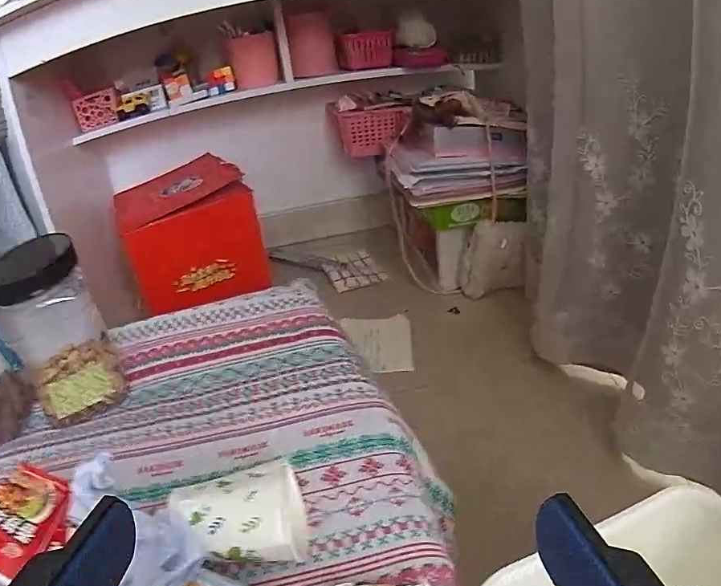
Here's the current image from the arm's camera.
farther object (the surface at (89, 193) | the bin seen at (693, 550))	surface at (89, 193)
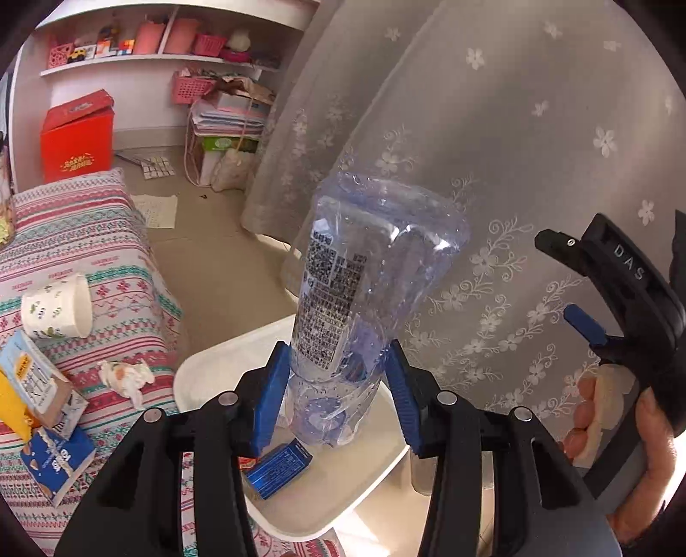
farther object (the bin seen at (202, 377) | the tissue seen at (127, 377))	bin
